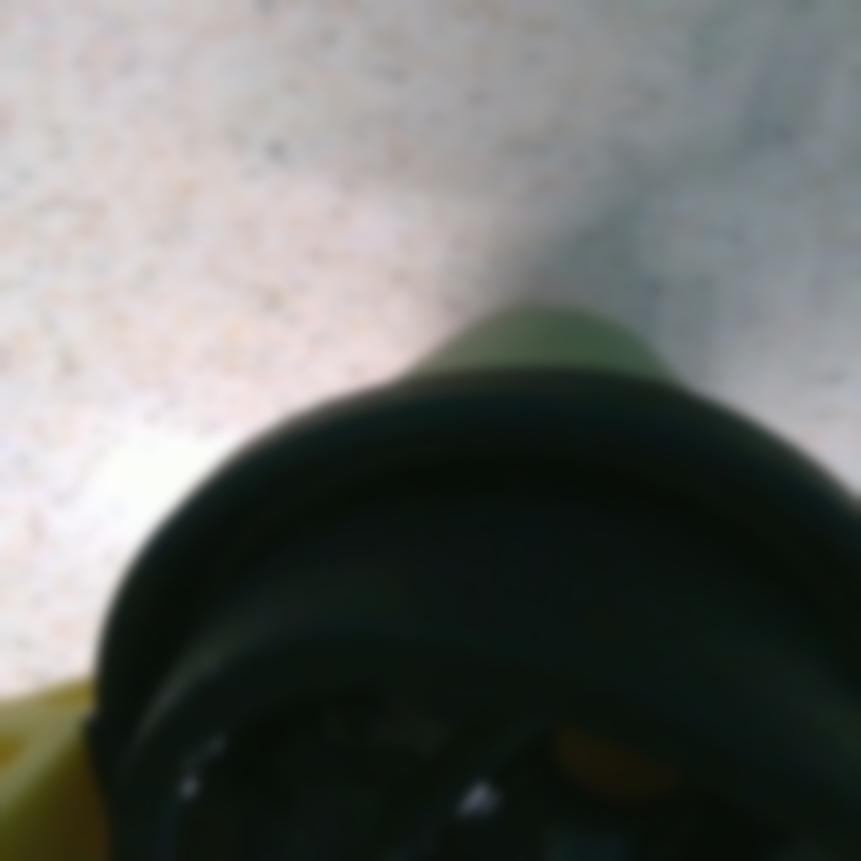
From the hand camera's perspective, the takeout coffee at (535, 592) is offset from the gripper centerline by 37 mm up.
